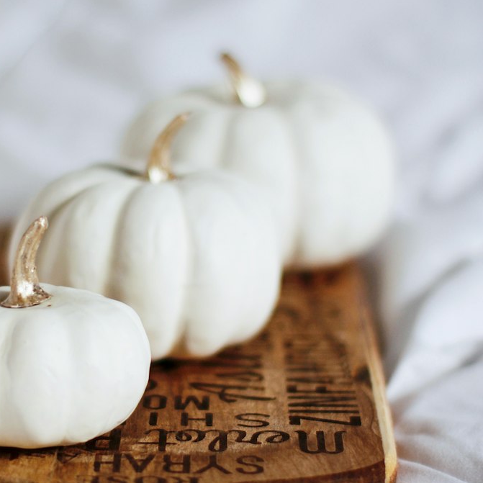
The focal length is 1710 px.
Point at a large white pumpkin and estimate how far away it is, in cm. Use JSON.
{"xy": [287, 158], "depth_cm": 72.0}
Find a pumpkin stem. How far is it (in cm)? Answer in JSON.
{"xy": [27, 269], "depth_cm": 56.9}
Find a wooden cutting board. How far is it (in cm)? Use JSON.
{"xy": [170, 471], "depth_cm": 55.5}
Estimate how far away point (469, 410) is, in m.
0.623
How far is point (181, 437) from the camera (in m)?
0.578
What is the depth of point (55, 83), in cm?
94.5
